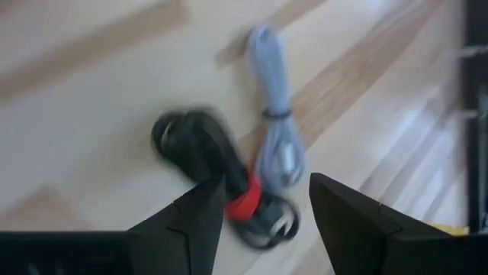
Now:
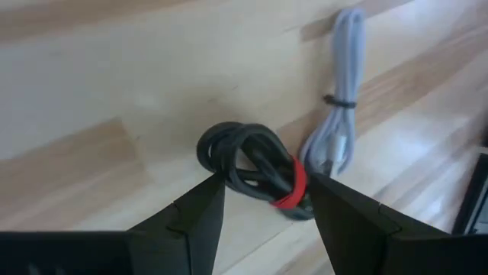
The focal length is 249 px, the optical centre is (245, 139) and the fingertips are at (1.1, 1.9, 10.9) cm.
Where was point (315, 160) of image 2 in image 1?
[271, 174]
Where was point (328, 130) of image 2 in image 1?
[272, 143]
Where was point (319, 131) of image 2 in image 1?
[265, 146]
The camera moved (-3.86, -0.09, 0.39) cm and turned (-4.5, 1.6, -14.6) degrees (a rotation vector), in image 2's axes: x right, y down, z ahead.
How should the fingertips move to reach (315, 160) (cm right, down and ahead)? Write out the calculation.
In image 1: (271, 174)
Lens distortion: small
With the camera's turn undone = (271, 174) rotated by (4.5, -1.6, 14.6) degrees = (257, 159)
Parallax in x = 257 - 315 = -58 px
Pixels from centre = 257 - 245 = 12 px
Depth = (focal length × move right - pixels from centre × move ahead) / parallax = (249 × (-3.86) - 12 × 0.39) / (-58) = (-961.14 - 4.68) / (-58) = -965.82 / (-58) = 16.7 cm
Right of the camera = (x - centre x) × depth / focal length = (315 - 245) × 16.7 / 249 = 4.7 cm
Down from the camera = (y - centre y) × depth / focal length = (160 - 139) × 16.7 / 249 = 1.4 cm
Offset = (right, down, depth) - fingertips = (4.7, 1.4, 16.7) - (1.1, 1.9, 10.9) = (3.6, -0.5, 5.8) cm
Between the fingers? no
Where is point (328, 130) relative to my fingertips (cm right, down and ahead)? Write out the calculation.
In image 1: (272, 143)
Lens distortion: small
With the camera's turn undone = (272, 143) rotated by (4.5, -1.6, 14.6) degrees = (266, 129)
Parallax in x = 266 - 328 = -62 px
Pixels from centre = 266 - 245 = 21 px
Depth = (focal length × move right - pixels from centre × move ahead) / parallax = (249 × (-3.86) - 21 × 0.39) / (-62) = (-961.14 - 8.19) / (-62) = -969.33 / (-62) = 15.6 cm
Right of the camera = (x - centre x) × depth / focal length = (328 - 245) × 15.6 / 249 = 5.2 cm
Down from the camera = (y - centre y) × depth / focal length = (130 - 139) × 15.6 / 249 = -0.6 cm
Offset = (right, down, depth) - fingertips = (5.2, -0.6, 15.6) - (1.1, 1.9, 10.9) = (4.1, -2.5, 4.7) cm
Between the fingers? no
